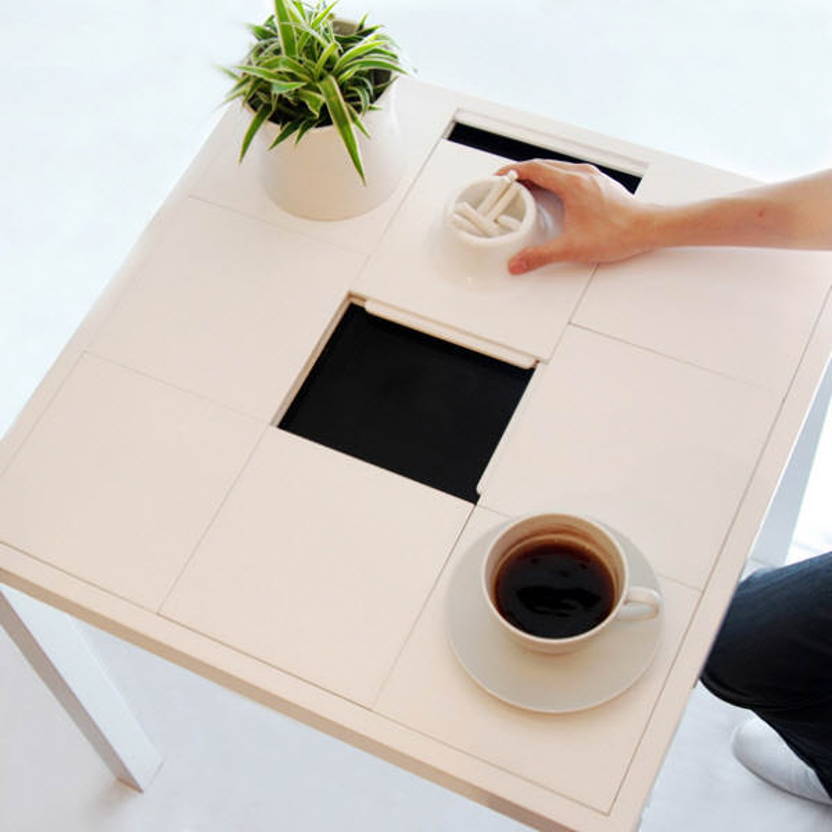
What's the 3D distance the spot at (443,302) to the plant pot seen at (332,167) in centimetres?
14 cm
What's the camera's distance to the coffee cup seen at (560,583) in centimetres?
114 cm
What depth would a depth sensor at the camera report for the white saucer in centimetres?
114 cm
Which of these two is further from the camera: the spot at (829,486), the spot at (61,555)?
the spot at (829,486)
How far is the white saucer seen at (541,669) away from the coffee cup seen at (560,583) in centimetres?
6 cm
